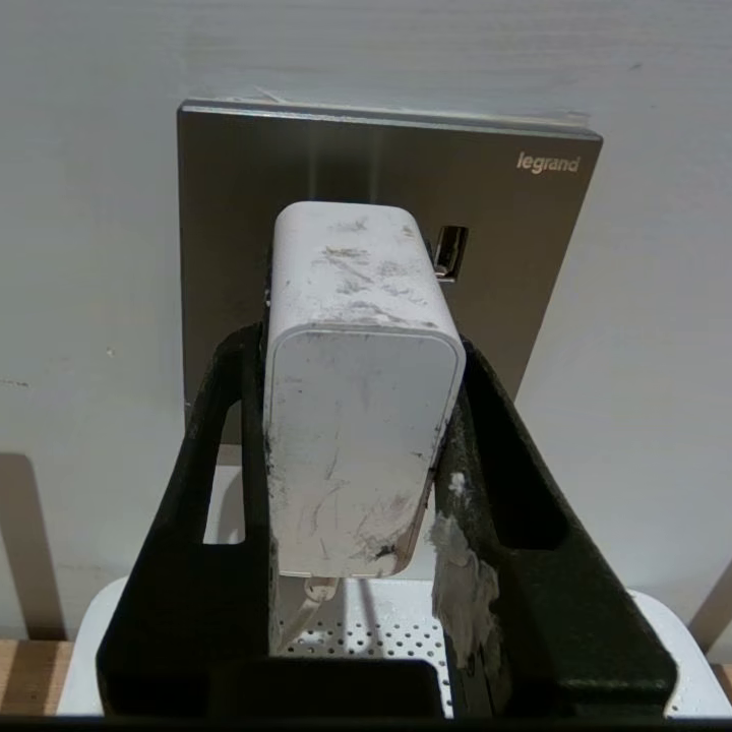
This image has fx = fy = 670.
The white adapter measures 1 inch across.
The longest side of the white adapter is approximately 3 inches.
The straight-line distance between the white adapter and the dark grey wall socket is 3 inches.
